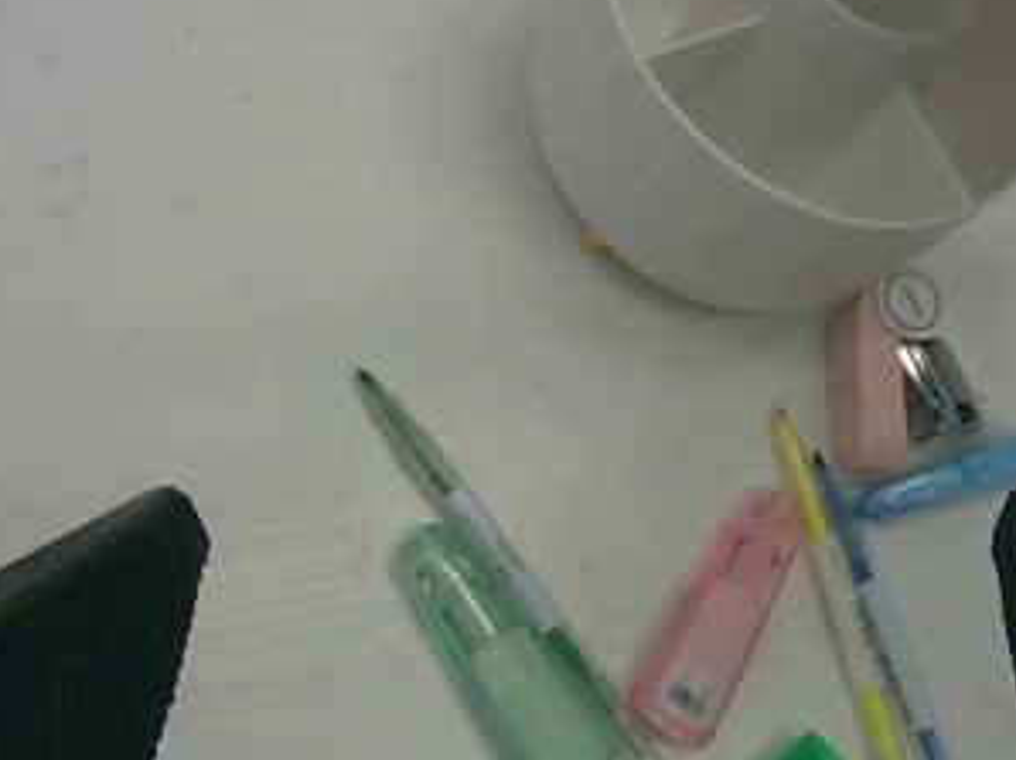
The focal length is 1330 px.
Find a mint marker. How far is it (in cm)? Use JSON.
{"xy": [502, 666], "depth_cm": 36.5}
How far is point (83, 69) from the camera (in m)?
0.39
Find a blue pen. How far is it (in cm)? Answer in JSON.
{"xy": [922, 717], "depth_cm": 41.7}
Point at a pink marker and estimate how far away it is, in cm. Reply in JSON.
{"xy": [714, 611], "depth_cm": 39.5}
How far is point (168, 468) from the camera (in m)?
0.36
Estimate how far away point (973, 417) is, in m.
0.44
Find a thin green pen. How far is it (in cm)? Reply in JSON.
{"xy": [438, 499], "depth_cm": 38.4}
